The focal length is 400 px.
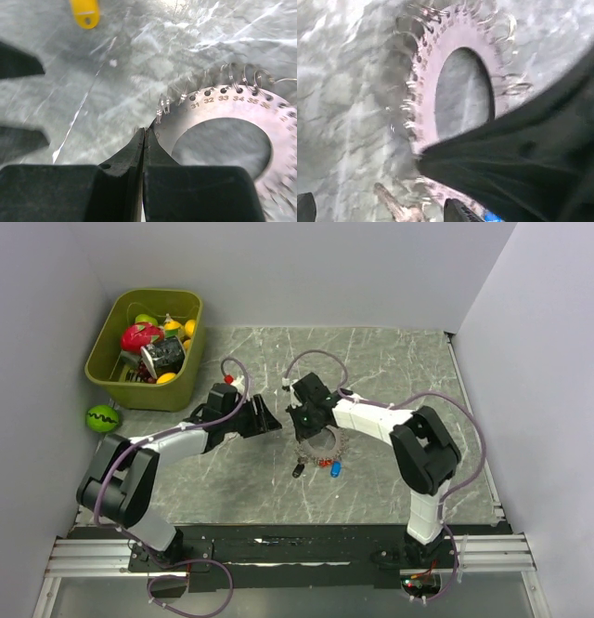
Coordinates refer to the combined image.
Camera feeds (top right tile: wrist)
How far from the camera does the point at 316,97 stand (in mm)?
208

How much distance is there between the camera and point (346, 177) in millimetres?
224

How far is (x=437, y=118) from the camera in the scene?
280 mm

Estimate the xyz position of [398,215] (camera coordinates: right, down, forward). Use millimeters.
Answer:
(-31, 69, 256)

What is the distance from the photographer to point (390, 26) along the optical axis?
24.5 cm

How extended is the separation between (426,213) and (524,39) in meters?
0.17

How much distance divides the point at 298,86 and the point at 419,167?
0.08m

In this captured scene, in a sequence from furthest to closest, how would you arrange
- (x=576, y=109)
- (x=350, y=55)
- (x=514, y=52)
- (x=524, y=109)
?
(x=514, y=52)
(x=350, y=55)
(x=524, y=109)
(x=576, y=109)

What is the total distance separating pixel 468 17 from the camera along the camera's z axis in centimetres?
29.7

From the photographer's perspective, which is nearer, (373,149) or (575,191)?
(575,191)

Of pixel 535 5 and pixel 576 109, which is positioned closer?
pixel 576 109

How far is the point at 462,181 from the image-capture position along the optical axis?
0.669 feet

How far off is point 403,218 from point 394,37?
0.12 meters

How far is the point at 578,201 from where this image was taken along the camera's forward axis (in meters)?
0.16

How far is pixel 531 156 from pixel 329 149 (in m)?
0.11

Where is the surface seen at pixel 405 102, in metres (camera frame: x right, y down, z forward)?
(-0.024, -0.005, 0.240)

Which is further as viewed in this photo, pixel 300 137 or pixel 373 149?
pixel 373 149

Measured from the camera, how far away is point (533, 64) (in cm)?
37.3

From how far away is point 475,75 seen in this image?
0.31 metres

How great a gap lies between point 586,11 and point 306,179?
35.4 centimetres

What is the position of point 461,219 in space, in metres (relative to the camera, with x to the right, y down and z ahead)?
(0.005, 0.032, 0.116)

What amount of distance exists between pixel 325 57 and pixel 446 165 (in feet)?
0.28

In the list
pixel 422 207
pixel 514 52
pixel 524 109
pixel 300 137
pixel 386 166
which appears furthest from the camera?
pixel 514 52
